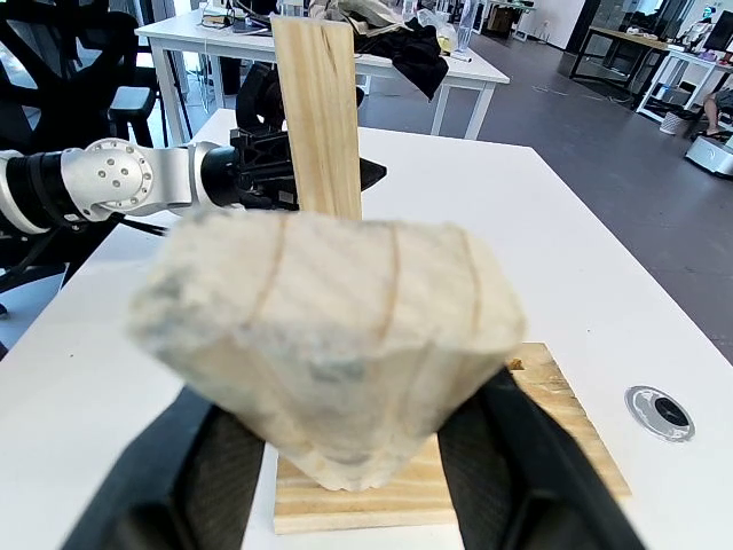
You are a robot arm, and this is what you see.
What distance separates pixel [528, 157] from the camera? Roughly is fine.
From the lens, pixel [528, 157] is about 63 centimetres away.

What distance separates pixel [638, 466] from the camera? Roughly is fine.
From the lens, pixel [638, 466] is about 25 centimetres away.

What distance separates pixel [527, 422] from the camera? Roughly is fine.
From the lens, pixel [527, 422] is about 6 centimetres away.

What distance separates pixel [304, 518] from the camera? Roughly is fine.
From the lens, pixel [304, 518] is about 20 centimetres away.

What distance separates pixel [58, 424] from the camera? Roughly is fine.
From the lens, pixel [58, 424] is about 24 centimetres away.

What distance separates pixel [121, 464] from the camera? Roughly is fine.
From the lens, pixel [121, 464] is about 6 centimetres away.

